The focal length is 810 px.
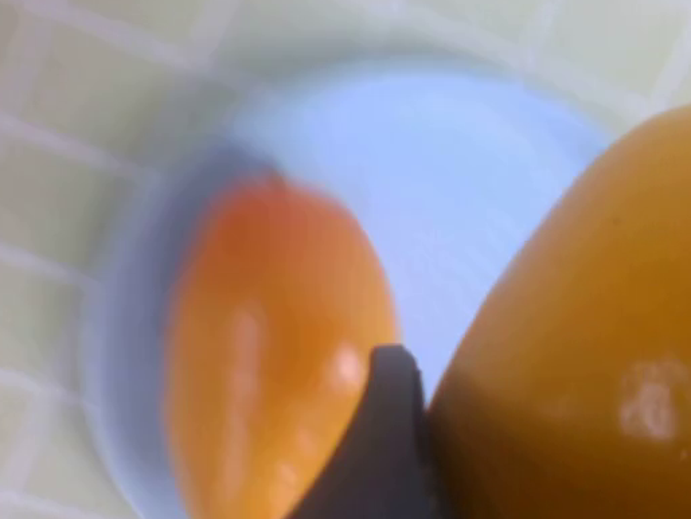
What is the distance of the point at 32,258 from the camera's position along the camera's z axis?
0.246m

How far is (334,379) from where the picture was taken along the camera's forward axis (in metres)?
0.206

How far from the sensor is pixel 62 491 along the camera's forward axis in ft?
0.844

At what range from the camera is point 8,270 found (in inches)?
9.67

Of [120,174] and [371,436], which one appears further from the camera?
[120,174]

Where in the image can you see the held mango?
(616,350)

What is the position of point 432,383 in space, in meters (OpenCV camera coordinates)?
(0.028, 0.040, 0.265)

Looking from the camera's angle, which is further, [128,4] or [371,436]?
[128,4]

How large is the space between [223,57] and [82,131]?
47 mm

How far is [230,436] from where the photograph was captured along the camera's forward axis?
0.207m

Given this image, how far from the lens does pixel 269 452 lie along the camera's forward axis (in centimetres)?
20.4

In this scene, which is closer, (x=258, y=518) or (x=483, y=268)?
(x=258, y=518)

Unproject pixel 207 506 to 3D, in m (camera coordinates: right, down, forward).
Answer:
(-0.035, 0.063, 0.210)

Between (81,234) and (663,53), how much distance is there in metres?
0.190

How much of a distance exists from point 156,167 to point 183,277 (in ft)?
0.113

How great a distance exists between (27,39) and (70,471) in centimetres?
13.2

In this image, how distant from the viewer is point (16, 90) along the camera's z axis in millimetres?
240

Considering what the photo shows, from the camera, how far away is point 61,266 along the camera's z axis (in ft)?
0.807
